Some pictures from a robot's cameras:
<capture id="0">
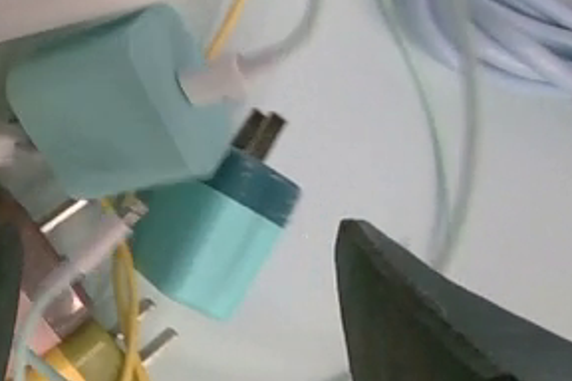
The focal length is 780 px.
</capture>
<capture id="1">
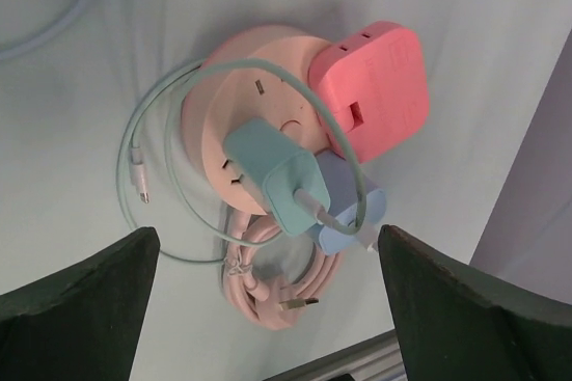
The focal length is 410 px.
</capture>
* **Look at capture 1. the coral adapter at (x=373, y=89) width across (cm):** 5.3
